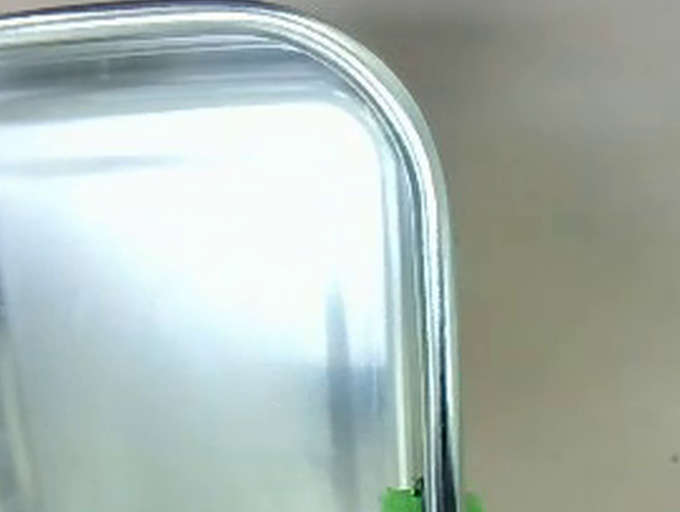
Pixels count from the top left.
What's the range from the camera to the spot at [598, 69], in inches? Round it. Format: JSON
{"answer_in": 11}
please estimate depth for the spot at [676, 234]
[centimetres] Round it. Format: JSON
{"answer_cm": 29}
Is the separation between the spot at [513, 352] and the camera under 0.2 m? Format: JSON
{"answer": false}
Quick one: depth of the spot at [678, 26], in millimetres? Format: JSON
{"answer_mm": 275}
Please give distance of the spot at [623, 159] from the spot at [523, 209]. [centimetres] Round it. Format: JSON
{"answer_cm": 4}
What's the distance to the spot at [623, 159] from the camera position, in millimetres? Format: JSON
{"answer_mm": 288}
